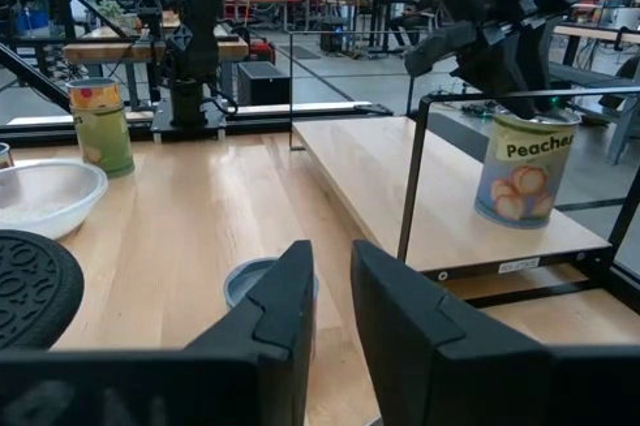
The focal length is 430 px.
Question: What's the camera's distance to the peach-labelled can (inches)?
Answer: Approx. 13.7 in

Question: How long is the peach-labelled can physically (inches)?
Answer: Approx. 3.7 in

